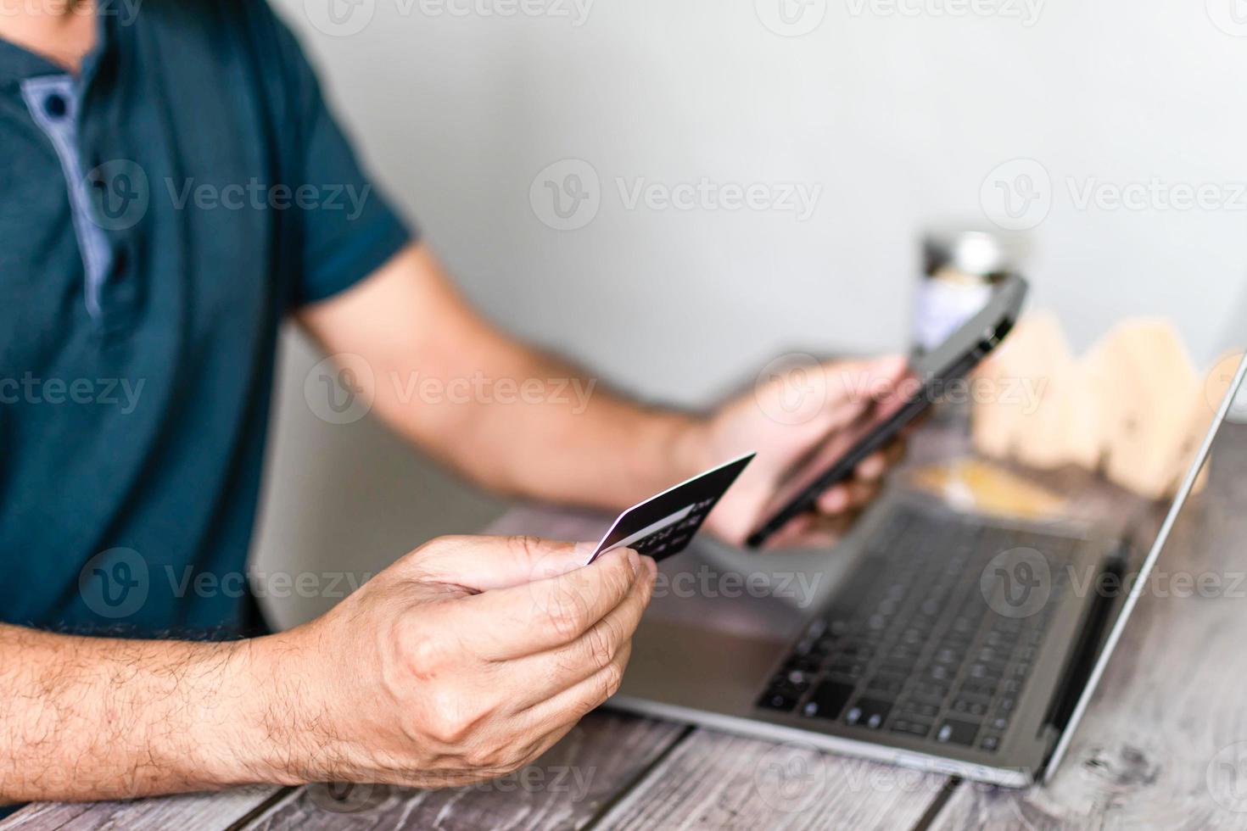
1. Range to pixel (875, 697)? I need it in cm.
The depth is 64.4 centimetres.
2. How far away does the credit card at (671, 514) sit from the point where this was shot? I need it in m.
Somewhere near 0.565 metres.
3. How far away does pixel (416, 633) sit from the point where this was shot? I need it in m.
The camera is 0.531 metres from pixel (416, 633).
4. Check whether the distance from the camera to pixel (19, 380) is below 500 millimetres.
no
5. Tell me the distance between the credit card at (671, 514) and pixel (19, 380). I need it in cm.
It's about 29.3 centimetres.
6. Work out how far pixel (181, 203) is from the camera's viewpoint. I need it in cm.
Roughly 76.4 centimetres.
